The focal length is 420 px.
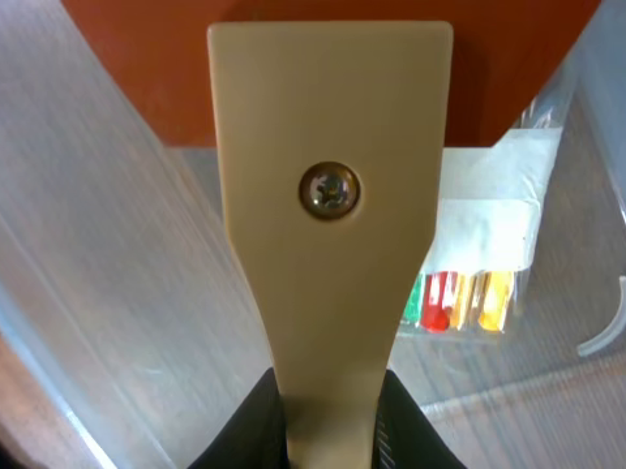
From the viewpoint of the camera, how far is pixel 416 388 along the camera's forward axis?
207 millimetres

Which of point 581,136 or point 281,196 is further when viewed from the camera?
point 581,136

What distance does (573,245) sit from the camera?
16.9 centimetres

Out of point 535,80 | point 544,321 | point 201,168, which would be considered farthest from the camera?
point 201,168

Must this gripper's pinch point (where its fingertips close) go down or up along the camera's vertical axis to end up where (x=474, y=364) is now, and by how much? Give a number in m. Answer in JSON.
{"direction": "down", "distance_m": 0.026}

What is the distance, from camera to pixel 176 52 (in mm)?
63

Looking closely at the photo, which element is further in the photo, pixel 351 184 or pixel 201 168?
pixel 201 168

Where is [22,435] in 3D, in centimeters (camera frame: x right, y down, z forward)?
(-20.5, 14.2, 30.3)

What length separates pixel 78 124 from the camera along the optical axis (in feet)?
0.695

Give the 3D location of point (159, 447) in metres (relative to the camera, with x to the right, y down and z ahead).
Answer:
(-0.096, 0.134, 0.268)

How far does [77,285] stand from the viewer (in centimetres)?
24.5

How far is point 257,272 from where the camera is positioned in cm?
6.8

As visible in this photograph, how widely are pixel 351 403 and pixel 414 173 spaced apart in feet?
0.146

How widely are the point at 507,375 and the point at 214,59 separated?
0.193 meters

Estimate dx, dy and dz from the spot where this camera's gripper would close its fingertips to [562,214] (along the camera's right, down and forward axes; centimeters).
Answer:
(9.8, -4.3, 7.2)

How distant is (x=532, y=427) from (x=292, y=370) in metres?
0.176

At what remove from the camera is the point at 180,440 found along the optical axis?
0.859 feet

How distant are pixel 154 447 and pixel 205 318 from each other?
0.108 meters

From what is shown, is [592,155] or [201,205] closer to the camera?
[592,155]

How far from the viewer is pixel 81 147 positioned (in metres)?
0.216

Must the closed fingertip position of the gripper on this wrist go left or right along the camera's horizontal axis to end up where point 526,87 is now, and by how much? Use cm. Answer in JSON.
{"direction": "right", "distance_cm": 2.9}

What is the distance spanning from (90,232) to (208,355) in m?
0.092

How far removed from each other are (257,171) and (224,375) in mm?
199

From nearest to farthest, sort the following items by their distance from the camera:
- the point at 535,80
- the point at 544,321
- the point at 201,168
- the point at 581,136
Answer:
the point at 535,80
the point at 581,136
the point at 544,321
the point at 201,168

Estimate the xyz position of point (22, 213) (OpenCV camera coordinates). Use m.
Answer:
(-0.162, -0.012, 0.239)

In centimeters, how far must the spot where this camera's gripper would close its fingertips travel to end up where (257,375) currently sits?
14.6

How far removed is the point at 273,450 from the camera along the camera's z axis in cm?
7.3
